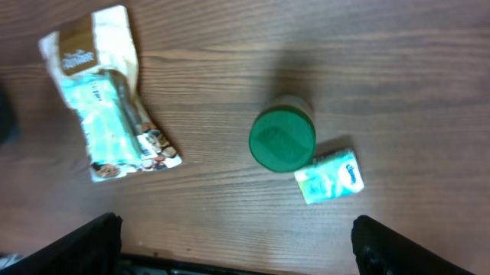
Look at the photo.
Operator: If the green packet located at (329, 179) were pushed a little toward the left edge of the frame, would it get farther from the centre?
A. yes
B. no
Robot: B. no
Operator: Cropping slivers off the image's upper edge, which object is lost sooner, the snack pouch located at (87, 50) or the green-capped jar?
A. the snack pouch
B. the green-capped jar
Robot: A. the snack pouch
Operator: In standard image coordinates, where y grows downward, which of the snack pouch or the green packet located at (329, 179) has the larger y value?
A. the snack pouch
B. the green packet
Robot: B. the green packet
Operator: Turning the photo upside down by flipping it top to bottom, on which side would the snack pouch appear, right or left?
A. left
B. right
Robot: A. left
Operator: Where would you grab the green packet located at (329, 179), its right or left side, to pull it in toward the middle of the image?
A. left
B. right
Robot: A. left
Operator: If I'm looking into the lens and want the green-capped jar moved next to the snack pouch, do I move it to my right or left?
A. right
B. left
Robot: A. right
